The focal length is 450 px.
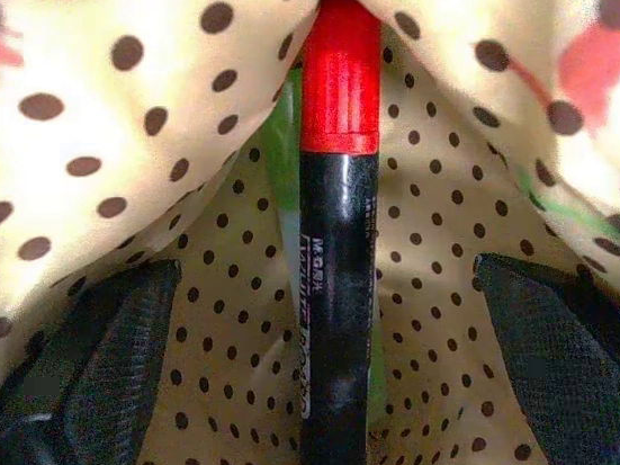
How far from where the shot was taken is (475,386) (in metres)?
0.12

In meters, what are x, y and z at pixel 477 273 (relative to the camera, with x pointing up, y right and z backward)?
(-0.010, 0.040, -0.105)

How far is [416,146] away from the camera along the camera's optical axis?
119mm

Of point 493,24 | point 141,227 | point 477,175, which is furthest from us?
point 477,175

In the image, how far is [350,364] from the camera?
0.348 feet

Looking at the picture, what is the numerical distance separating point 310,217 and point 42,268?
0.183 ft

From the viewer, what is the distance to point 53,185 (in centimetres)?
6.1

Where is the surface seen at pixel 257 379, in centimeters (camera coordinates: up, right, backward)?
(-4.3, -1.5, -12.8)

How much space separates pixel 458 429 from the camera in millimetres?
118

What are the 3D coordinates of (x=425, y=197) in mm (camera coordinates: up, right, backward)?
(9, 31, -120)

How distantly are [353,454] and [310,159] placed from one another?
7.3 cm

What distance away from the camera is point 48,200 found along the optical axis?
2.39 inches

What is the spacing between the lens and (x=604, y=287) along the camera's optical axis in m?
0.07

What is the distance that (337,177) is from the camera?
0.10 meters

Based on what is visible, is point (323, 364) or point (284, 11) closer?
point (284, 11)

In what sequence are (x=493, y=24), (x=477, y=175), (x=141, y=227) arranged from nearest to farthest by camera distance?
(x=493, y=24) → (x=141, y=227) → (x=477, y=175)

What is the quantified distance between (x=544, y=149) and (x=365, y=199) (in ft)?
0.14

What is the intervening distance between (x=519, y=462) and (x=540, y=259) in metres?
0.05

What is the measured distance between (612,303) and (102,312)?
0.08 m

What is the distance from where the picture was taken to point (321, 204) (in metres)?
0.10

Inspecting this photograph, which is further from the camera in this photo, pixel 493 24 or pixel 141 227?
pixel 141 227

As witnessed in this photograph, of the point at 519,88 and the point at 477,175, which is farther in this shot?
the point at 477,175

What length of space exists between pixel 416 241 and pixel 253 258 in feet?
0.16
